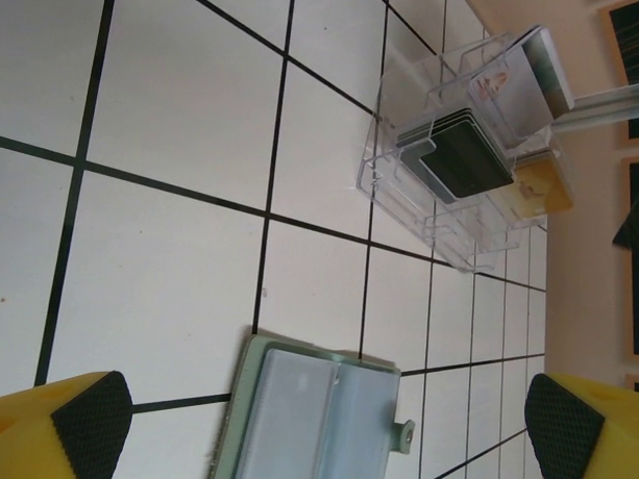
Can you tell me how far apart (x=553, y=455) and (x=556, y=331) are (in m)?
0.718

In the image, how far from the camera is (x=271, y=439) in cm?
22.1

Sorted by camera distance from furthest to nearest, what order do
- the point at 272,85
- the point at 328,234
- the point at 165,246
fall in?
the point at 328,234 > the point at 272,85 > the point at 165,246

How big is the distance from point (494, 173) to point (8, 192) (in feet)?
0.978

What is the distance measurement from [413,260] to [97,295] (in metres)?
0.255

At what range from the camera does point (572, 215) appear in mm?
714

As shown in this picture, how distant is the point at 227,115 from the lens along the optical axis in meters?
0.219

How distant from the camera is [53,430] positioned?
69 millimetres

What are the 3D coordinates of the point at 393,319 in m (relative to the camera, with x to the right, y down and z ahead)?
(0.059, 0.064, 0.330)

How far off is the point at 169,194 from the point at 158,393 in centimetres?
9.2

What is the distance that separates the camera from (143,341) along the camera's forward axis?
0.598ft

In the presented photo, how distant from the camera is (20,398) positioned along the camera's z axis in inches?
3.01

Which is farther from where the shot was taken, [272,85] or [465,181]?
[465,181]

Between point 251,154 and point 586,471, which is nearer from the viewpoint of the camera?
point 586,471

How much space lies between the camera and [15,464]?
6.1 centimetres

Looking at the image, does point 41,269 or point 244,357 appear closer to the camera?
point 41,269

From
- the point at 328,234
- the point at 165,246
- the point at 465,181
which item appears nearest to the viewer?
the point at 165,246

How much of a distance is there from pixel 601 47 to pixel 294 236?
23.18 inches

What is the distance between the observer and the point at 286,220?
24.8 centimetres

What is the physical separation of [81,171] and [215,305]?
0.284ft

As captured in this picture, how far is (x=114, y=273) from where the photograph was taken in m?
0.174

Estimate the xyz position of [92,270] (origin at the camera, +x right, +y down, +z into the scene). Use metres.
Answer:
(-0.093, 0.013, 0.168)

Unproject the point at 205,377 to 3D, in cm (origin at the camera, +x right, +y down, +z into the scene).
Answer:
(-5.7, 6.9, 20.4)
